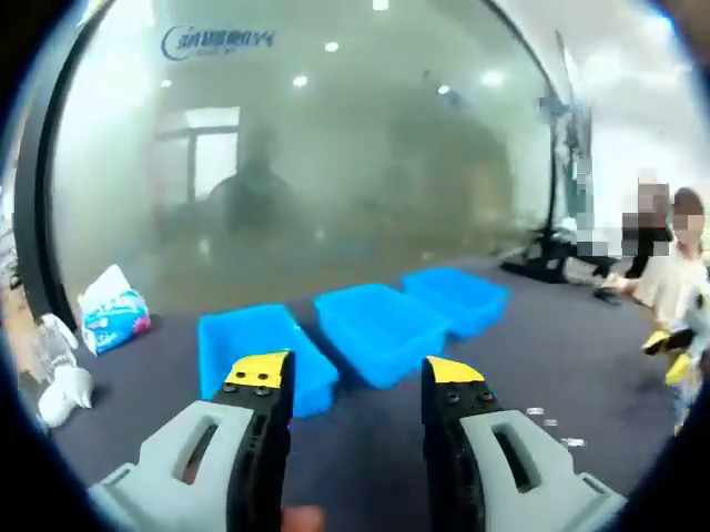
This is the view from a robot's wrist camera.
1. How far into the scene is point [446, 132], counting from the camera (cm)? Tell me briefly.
The camera sees point [446, 132] at a depth of 58.0 centimetres.
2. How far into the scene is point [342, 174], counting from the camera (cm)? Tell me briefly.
The camera sees point [342, 174] at a depth of 45.8 centimetres.
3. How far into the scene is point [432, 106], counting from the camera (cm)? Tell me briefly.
The camera sees point [432, 106] at a depth of 53.0 centimetres.
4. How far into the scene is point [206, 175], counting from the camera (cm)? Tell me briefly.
The camera sees point [206, 175] at a depth of 32.0 centimetres.
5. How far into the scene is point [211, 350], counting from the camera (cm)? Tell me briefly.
The camera sees point [211, 350] at a depth of 20.8 centimetres.
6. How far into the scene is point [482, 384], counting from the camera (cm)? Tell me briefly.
The camera sees point [482, 384] at a depth of 7.4 centimetres.
